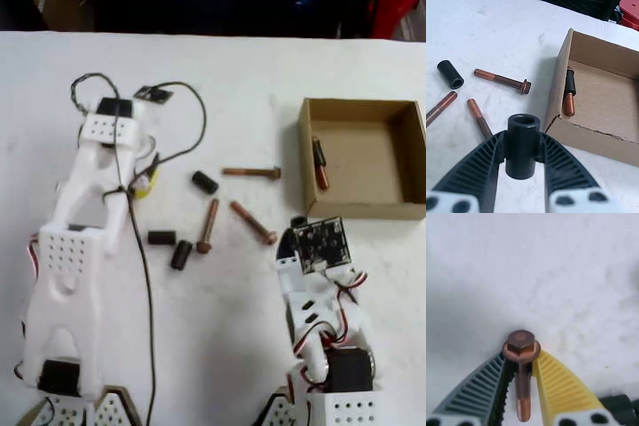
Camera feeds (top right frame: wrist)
Quick one: depth of point (481,173)? Report lengths in centimeters. Return JSON. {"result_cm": 9.2}
Next, the distance between the sleeve at pixel (521,155) and point (587,9). Report lengths in centimeters. Return JSON. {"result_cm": 66.9}
does point (634,36) sit further than 27 cm away from the lens
Return JSON. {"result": true}
I'd like to know how much farther point (446,29) is than the sleeve at pixel (521,155) from where the camera is. Report lengths in centimeters. Return JSON. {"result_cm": 17.5}
At what distance from the camera does point (500,29) appear? Report lengths in centimeters. Return JSON. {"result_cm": 32.7}
What distance separates point (587,9) from the camera? Report lengths in centimeters. Return JSON. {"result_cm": 66.2}
From where this photo was taken, how far away is point (484,130)? Report lengths in centimeters. Return JSON. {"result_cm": 21.1}
